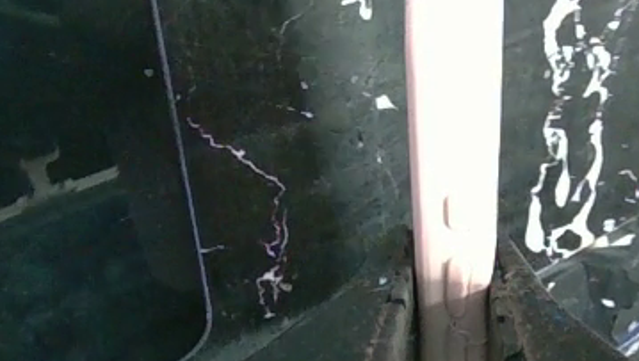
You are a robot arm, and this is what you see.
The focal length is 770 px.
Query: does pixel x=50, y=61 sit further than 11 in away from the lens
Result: No
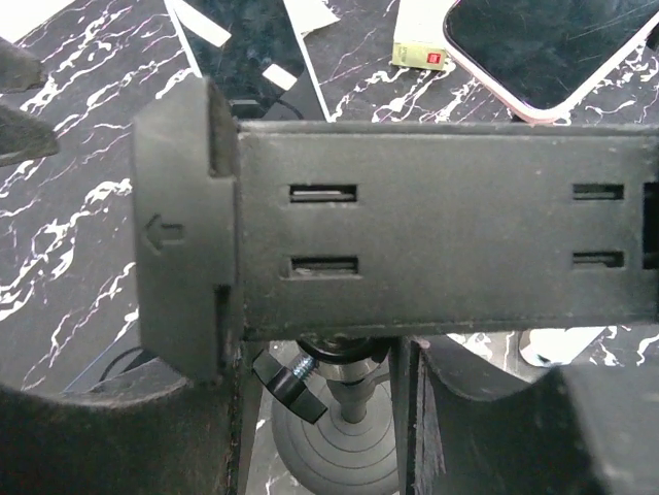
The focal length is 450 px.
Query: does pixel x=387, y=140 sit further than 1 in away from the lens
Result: Yes
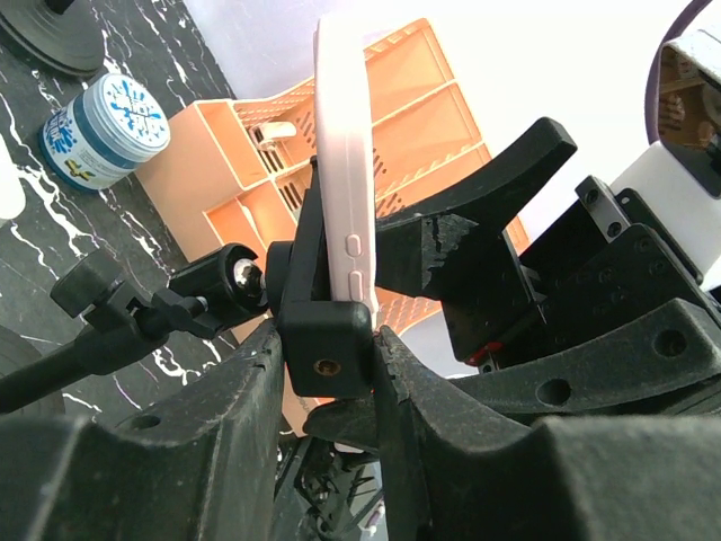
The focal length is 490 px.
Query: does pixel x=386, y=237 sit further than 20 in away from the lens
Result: No
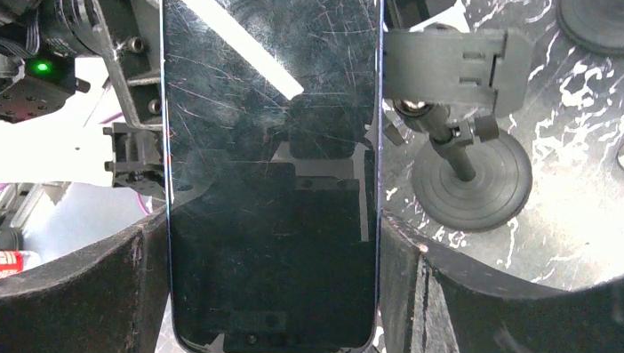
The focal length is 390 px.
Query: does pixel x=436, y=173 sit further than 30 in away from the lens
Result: No
